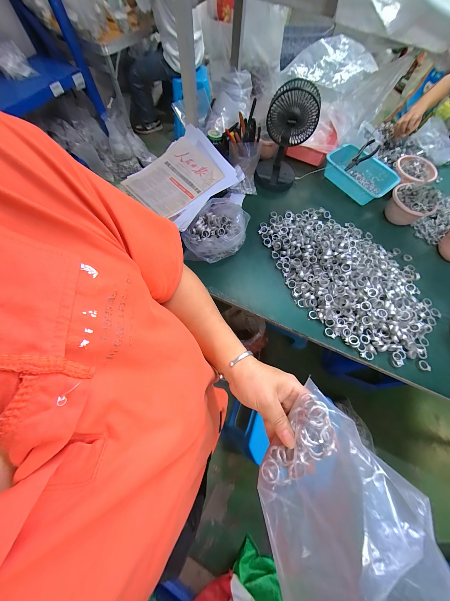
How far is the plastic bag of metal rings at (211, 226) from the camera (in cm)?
66.4
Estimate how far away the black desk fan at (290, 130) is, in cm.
71.6
